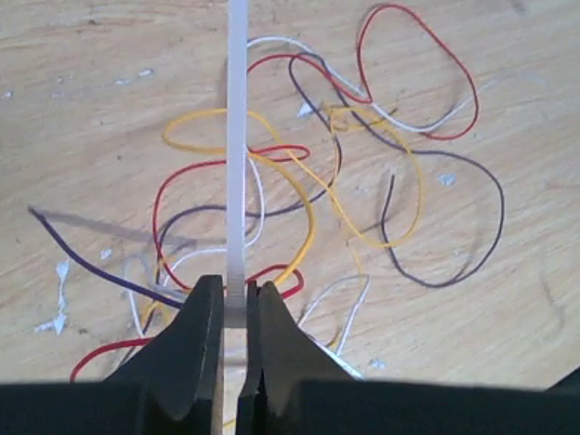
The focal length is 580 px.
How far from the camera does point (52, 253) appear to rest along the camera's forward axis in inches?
11.82

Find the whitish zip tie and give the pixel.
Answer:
(236, 49)

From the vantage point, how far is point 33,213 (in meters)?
0.30

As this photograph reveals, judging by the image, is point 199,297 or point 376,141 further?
point 376,141

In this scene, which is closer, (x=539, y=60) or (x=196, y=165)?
(x=196, y=165)

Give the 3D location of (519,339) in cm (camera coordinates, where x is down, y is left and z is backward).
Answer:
(8.7, -16.3, -42.6)

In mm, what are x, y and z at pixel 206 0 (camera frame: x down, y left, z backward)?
(-137, 53, -366)

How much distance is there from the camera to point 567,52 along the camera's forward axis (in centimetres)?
49.8

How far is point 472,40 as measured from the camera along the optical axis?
456 millimetres

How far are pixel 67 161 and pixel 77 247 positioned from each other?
0.05m

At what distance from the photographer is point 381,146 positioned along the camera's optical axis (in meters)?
0.40

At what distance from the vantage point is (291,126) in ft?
1.23

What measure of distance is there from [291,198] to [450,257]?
0.12 m

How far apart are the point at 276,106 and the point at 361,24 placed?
95mm

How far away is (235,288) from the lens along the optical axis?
0.13 metres

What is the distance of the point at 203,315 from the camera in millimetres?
111

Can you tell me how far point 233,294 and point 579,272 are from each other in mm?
408

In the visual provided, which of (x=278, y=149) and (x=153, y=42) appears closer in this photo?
(x=153, y=42)
